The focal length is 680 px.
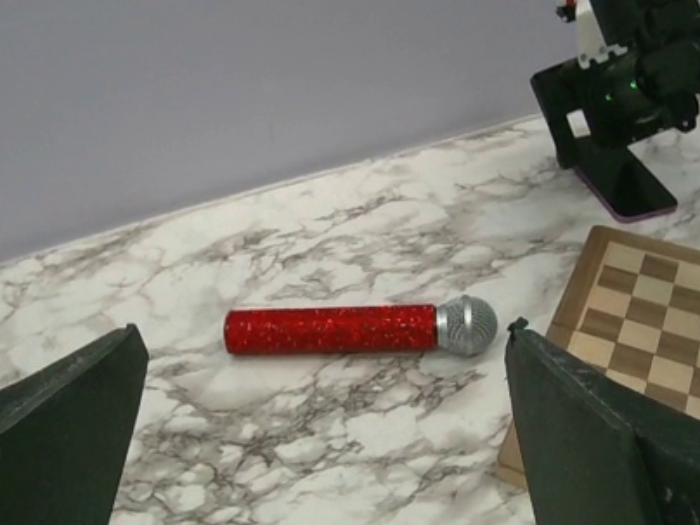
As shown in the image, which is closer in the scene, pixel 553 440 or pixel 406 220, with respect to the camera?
pixel 553 440

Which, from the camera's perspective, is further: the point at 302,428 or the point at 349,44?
the point at 349,44

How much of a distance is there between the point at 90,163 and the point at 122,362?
621mm

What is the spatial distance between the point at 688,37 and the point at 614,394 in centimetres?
47.4

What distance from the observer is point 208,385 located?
0.590 meters

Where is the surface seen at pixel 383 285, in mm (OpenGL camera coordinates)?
(33, -22, -662)

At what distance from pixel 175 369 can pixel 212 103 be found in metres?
0.282

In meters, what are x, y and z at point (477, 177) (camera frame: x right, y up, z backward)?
(0.145, 0.097, -0.773)

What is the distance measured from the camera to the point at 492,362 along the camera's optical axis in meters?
0.584

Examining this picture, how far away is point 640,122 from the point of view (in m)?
0.645

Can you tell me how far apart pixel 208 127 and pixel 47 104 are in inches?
6.26

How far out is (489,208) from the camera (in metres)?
0.731

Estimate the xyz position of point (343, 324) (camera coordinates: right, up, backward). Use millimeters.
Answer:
(-5, -53, -583)

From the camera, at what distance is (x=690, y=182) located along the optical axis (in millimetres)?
739

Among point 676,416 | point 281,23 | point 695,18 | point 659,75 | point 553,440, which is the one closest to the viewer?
point 676,416

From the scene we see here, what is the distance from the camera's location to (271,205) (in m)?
0.764

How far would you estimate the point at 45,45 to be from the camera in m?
0.616

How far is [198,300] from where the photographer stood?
2.183ft

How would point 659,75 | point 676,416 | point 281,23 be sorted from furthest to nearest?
point 281,23 > point 659,75 > point 676,416

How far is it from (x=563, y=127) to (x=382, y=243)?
21.7 cm

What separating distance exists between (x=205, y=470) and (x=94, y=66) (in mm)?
389

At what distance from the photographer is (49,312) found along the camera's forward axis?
2.195 feet

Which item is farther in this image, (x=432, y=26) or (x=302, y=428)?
(x=432, y=26)
